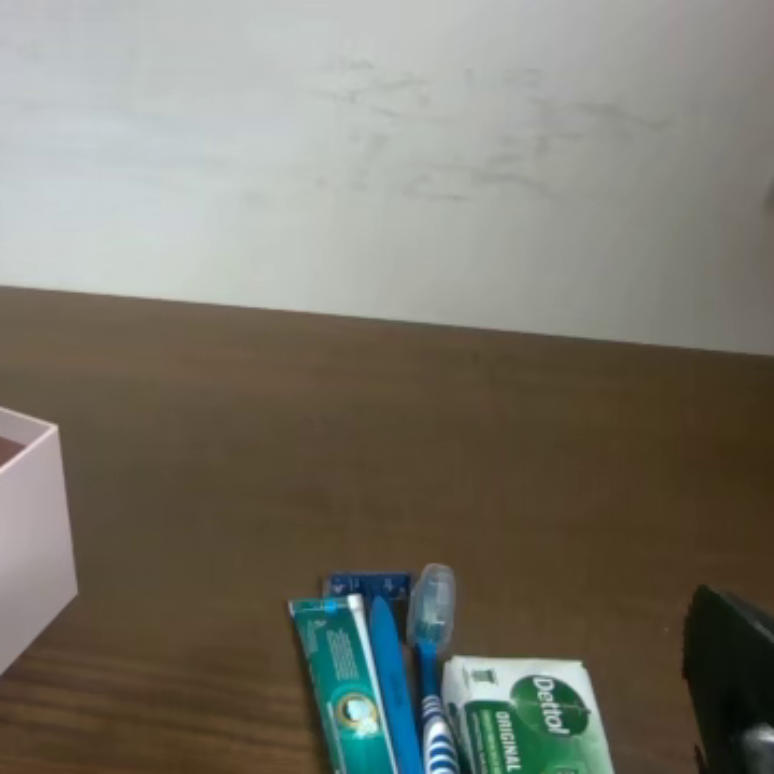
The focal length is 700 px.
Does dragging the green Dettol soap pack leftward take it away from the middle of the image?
no

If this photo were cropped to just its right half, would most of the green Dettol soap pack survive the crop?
yes

